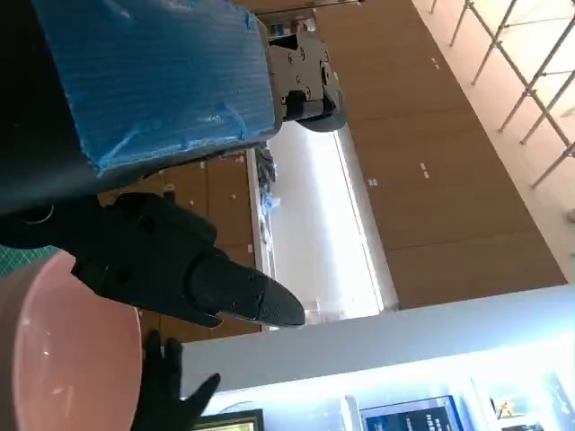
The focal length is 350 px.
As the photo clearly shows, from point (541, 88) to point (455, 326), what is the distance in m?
1.989

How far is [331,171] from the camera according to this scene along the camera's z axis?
2.214 m

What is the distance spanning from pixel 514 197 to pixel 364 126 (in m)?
0.854

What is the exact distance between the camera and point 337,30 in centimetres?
246.0

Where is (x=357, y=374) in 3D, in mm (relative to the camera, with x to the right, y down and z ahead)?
(178, 395, 881)

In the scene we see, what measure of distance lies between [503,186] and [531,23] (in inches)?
46.83

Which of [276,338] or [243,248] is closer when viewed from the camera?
[276,338]

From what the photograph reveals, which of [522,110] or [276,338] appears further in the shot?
[522,110]

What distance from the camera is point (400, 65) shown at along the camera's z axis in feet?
7.301

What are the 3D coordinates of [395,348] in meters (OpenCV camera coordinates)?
(0.278, 0.333, 0.890)

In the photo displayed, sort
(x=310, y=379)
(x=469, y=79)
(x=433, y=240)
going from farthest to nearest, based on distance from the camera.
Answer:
1. (x=469, y=79)
2. (x=433, y=240)
3. (x=310, y=379)

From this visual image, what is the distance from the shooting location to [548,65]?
2.067 meters

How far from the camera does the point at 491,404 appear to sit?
0.938m

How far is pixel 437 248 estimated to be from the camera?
1614 millimetres

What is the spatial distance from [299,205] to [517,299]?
1.351 meters

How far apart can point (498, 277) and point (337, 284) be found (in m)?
0.739

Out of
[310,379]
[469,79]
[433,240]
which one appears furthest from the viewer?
[469,79]

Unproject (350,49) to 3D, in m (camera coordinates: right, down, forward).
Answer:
(0.432, -1.124, 2.346)

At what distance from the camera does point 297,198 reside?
2.168 metres

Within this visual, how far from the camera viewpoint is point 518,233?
1.597 meters

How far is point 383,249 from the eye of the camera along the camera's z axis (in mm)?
1644

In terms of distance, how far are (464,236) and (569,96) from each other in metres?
1.252
